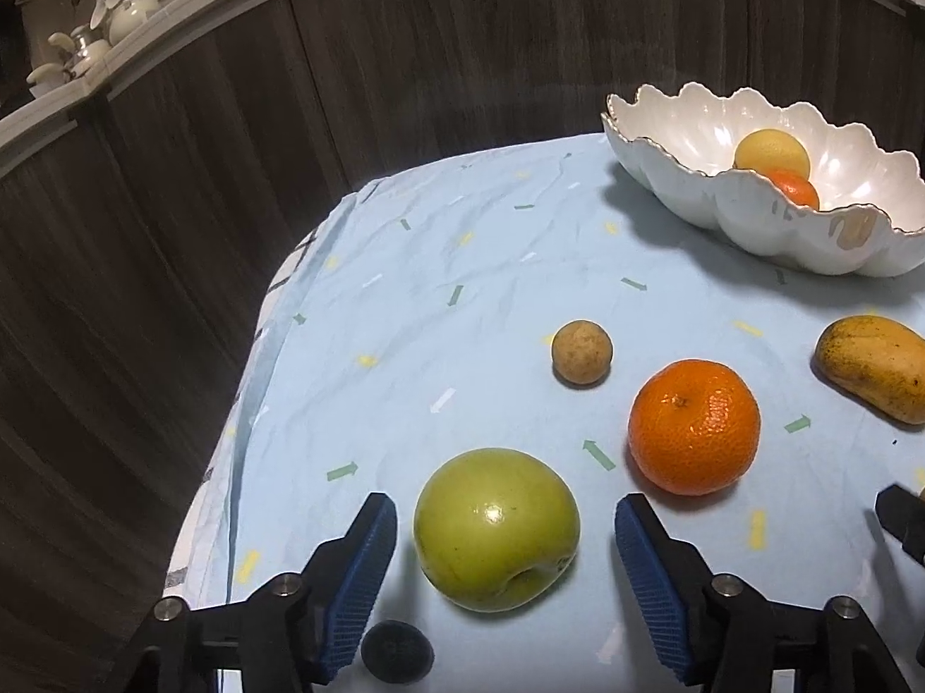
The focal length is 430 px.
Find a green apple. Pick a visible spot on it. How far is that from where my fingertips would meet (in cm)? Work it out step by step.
Where the fingertips would meet: at (502, 502), depth ≈ 13.1 cm
Green apple: at (497, 529), depth ≈ 10.3 cm
Forward = object depth - fingertip depth = 10.3 - 13.1 = -2.8 cm
Right of the fingertips ≈ -0.1 cm
Down from the fingertips ≈ 0.0 cm
Distance = sqrt(forward^2 + right^2 + down^2) = sqrt((-2.8)^2 + (-0.1)^2 + 0.0^2) = 2.8 cm
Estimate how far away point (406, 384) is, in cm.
19.4
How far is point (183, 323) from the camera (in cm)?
62.1
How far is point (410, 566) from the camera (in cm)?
13.9
